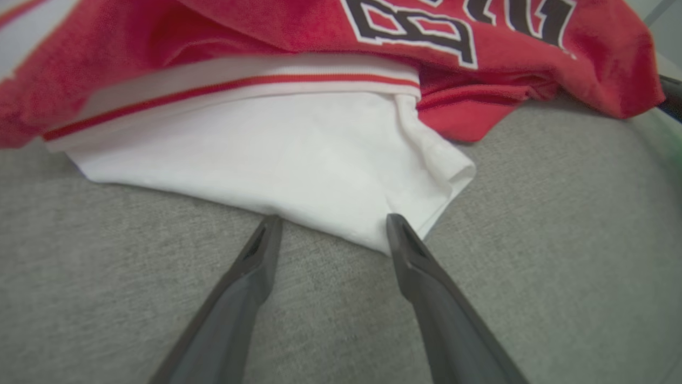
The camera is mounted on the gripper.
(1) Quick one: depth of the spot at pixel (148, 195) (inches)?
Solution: 3.8 inches.
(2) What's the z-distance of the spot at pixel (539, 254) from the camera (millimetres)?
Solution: 124 millimetres.
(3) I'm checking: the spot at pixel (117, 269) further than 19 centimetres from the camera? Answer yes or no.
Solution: No.
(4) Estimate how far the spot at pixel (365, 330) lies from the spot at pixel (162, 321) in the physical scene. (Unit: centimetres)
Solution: 6.6 centimetres.
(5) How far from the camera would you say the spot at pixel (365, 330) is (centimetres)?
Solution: 9.1 centimetres.
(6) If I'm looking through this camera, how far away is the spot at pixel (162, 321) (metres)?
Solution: 0.078 metres.
